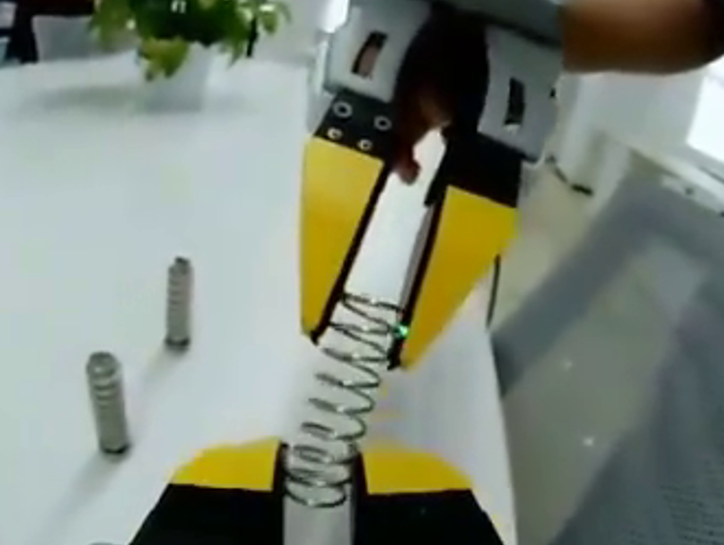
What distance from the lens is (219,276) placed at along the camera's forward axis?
333 mm

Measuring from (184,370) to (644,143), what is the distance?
4.302 meters

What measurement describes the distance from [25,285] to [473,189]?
29.5cm

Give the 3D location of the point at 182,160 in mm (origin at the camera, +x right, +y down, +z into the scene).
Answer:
(-223, -137, 534)

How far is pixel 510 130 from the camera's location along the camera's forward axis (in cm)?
13.1

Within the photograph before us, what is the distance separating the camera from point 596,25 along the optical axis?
0.250m

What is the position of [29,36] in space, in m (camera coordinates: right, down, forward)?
(-1.020, -0.705, 1.014)

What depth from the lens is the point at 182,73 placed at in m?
0.718

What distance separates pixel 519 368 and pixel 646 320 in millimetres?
107

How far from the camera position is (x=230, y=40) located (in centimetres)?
73.4

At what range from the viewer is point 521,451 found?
0.290 meters

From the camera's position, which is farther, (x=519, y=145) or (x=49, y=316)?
(x=49, y=316)

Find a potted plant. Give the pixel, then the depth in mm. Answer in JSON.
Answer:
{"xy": [184, 12], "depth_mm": 667}

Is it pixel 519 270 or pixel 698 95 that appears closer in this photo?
pixel 519 270

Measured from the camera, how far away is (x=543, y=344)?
32.4cm

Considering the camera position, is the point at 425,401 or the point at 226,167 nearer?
the point at 425,401

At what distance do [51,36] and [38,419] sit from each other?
137.4 cm

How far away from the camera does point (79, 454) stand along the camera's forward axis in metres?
0.174

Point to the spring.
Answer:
[340,416]
